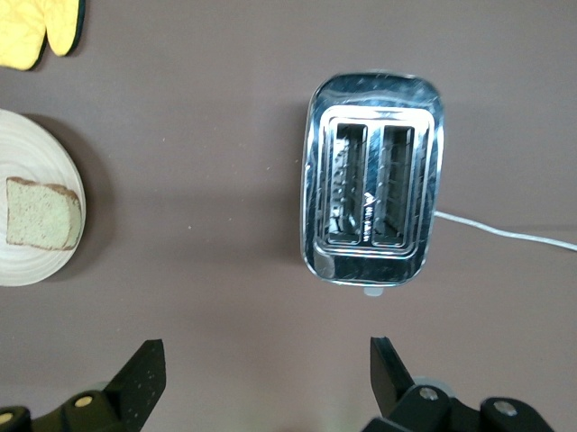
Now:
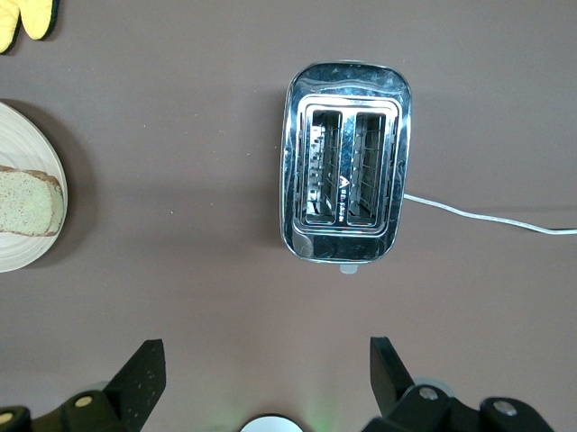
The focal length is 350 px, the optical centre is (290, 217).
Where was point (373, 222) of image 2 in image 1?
[401, 242]
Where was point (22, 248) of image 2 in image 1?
[41, 262]
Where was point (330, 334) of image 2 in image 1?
[352, 358]
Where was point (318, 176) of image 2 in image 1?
[341, 192]
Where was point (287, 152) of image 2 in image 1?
[308, 167]
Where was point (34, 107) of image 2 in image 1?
[57, 121]
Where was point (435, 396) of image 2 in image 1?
on the gripper
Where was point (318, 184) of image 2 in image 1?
[341, 200]
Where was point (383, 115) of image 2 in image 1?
[412, 128]
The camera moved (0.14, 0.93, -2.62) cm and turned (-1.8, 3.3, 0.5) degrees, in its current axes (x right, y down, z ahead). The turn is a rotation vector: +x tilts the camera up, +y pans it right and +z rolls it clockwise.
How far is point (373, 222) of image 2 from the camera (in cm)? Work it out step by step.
Same point in image 1: (401, 242)
Lens distortion: small
Corrected for the turn = (401, 242) rotated by (1.8, -3.3, -0.5) degrees = (379, 230)
Disparity in y = 230 - 222 = 8 px, too small to triangulate
Depth by eye ≈ 45.0 cm
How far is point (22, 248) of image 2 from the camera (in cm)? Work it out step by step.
Same point in image 1: (41, 262)
Lens distortion: small
Corrected for the turn = (41, 262) rotated by (1.8, -3.3, -0.5) degrees = (11, 255)
Disparity in x = 11 - 22 = -11 px
Pixels from centre = 11 - 290 = -279 px
Depth = (focal length · move right - pixels from centre · move ahead) / disparity = (350 · 0.14 - (-279) · (-2.62)) / (-11) = (49 - 730.98) / (-11) = -681.98 / (-11) = 62.0 cm
